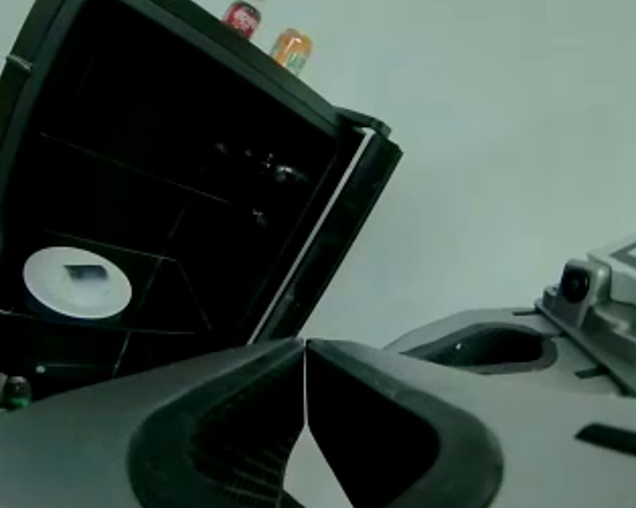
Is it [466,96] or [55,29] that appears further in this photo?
[466,96]

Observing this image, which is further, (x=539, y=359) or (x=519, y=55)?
(x=519, y=55)

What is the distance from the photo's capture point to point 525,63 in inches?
22.36

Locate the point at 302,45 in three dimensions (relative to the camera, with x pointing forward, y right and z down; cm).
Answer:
(43.0, -2.2, -34.3)

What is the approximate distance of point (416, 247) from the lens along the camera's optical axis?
0.699m

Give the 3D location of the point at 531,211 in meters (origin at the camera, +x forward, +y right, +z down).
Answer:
(0.588, 0.461, -0.076)

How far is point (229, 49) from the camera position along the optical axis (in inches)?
8.90

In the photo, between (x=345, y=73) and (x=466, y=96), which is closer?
(x=466, y=96)

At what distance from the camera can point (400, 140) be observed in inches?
27.95

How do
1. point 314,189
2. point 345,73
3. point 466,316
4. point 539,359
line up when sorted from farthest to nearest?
point 345,73 > point 314,189 > point 466,316 > point 539,359

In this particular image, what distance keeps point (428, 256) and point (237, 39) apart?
59.9 centimetres

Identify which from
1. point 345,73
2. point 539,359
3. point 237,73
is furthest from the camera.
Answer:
point 345,73

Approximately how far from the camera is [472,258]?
645 millimetres

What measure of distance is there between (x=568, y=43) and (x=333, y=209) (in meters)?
0.745

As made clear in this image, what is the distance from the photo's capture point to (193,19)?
0.193 metres

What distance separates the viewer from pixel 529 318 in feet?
0.539

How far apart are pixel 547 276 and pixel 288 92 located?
633 millimetres

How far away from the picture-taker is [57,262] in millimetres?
349

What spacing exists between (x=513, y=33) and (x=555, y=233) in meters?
0.502

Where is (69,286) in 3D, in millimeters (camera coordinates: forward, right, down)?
(335, -320, 55)

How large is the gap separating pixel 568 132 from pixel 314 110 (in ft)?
2.014

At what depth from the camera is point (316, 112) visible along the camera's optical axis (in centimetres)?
32.1

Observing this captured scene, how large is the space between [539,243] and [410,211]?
0.968ft
